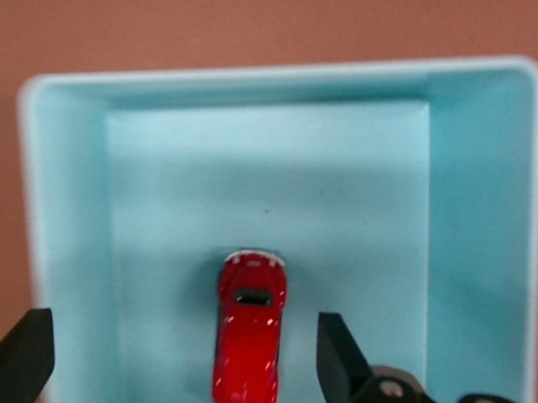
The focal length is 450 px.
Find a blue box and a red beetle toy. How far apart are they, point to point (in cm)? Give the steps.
Blue box: pixel (387, 175), depth ≈ 30.8 cm
Red beetle toy: pixel (253, 276), depth ≈ 29.3 cm
Offset in the image plane ≈ 11.4 cm
Depth offset = 30.8 − 29.3 = 1.5 cm
Total distance = √(offset in the image plane² + depth offset²) = √(11.4² + 1.5²) = 11.5 cm
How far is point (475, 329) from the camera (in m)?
0.26
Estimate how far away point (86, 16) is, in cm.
30.7
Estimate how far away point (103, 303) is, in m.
0.30
